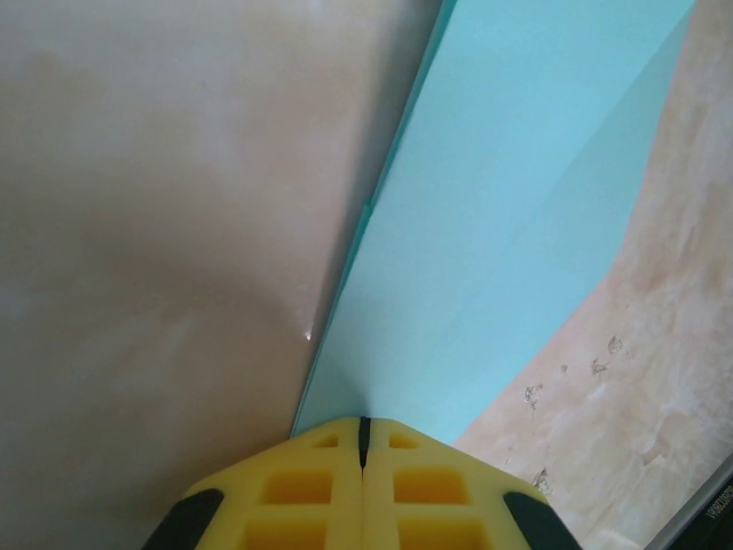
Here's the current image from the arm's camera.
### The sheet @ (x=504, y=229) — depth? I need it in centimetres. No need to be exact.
10 centimetres or so.

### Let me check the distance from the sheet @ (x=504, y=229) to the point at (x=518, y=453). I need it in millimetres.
roughly 75 millimetres

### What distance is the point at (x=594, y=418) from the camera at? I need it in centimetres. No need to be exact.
The point at (x=594, y=418) sits about 16 centimetres away.

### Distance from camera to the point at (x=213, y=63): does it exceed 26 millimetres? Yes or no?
Yes

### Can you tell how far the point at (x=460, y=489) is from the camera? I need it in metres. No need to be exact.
I'd say 0.07 metres.

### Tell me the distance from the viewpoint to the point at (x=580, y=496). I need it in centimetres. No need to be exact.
The camera is 17 centimetres from the point at (x=580, y=496).

